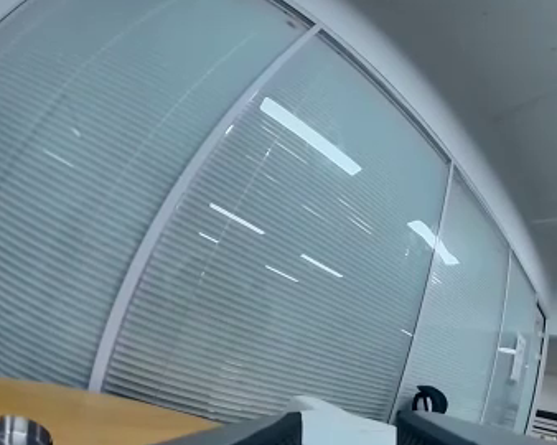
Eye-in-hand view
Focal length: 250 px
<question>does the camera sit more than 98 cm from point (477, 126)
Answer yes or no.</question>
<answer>yes</answer>
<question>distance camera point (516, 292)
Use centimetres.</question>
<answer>Looks like 157.0 cm.</answer>
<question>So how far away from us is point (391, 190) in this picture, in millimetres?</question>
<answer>Roughly 1113 mm from the viewpoint.</answer>
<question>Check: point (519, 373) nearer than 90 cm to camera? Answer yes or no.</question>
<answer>no</answer>
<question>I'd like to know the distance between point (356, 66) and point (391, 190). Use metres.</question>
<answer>Close to 0.706 m.</answer>
